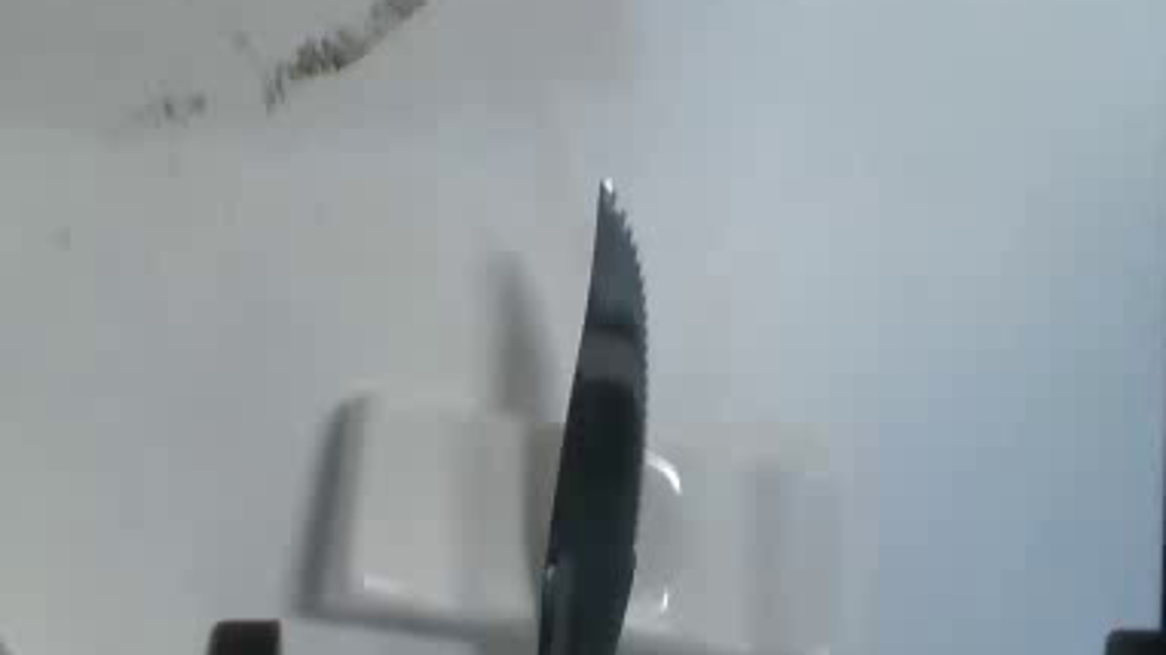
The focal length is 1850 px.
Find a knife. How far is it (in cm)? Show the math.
Pixel: (586, 527)
Edges: (547, 566), (632, 577)
Size in pixels = sqrt((632 - 547)^2 + (577 - 566)^2) = 86 px
True size ≈ 1.6 cm
Depth = focal length * true size / size in pixels = 1850 * 1.6 / 86 = 34.4 cm
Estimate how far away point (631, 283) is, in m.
0.36
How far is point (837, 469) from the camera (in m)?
0.37
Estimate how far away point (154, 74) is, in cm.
36.1
